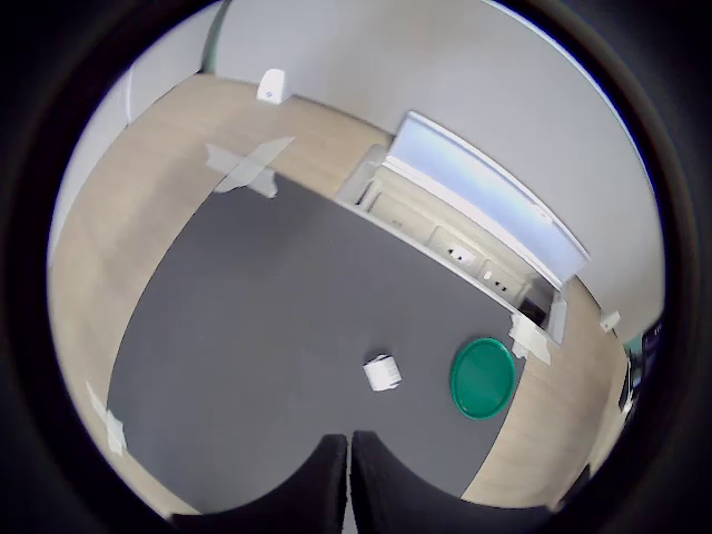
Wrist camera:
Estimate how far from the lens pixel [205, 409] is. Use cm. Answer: Approx. 20.9cm
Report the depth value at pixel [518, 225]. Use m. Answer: Approx. 0.345m
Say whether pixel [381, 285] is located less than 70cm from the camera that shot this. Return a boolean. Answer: True
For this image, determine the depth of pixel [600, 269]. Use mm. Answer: Approx. 309mm
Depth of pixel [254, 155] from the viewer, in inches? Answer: Approx. 12.3in
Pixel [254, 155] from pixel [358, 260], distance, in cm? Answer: Approx. 17.1cm
